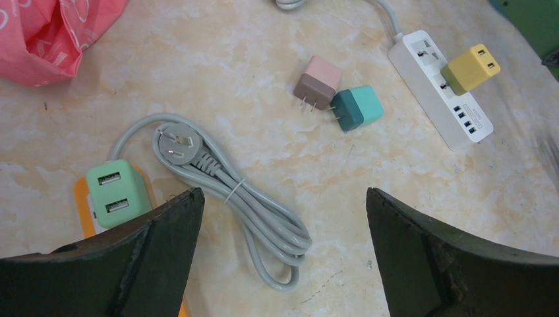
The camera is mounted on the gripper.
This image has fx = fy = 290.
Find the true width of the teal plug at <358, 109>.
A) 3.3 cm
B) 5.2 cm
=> B
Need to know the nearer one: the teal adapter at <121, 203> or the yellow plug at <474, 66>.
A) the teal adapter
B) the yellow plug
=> A
